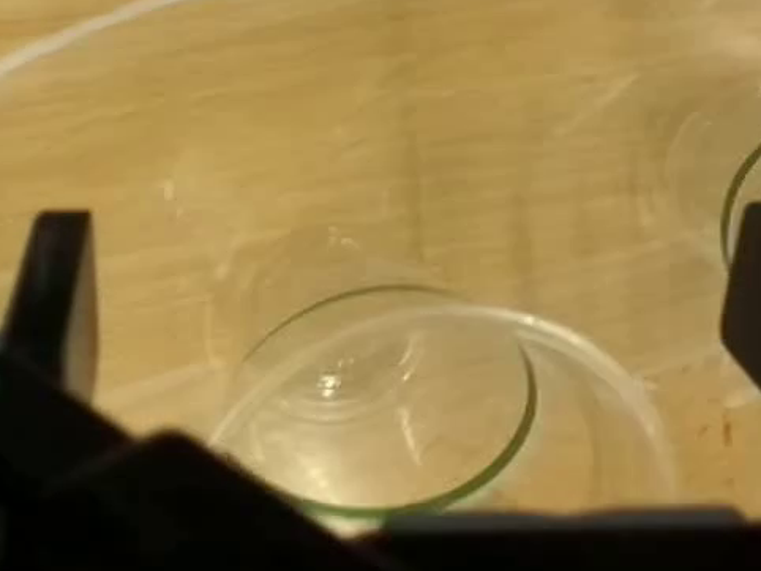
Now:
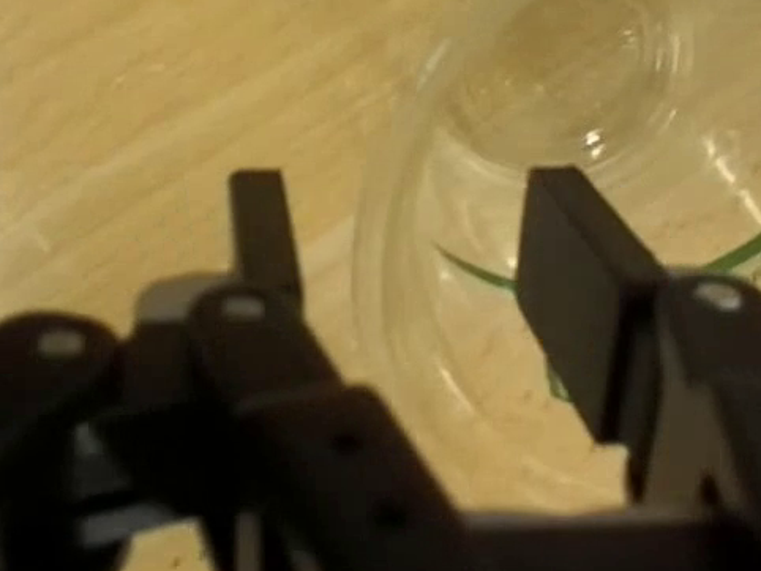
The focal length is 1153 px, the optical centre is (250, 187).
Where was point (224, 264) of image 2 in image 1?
hidden
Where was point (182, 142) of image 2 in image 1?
hidden
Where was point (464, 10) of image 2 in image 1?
[281, 262]
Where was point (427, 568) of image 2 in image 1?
on the gripper
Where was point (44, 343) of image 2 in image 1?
on the gripper
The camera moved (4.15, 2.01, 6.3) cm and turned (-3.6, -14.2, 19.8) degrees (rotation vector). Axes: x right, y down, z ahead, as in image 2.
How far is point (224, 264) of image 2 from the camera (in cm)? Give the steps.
Match in image 1: hidden, so can't triangulate
Depth ≈ 25.4 cm
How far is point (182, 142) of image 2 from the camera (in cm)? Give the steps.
Match in image 1: hidden, so can't triangulate
Depth ≈ 24.5 cm
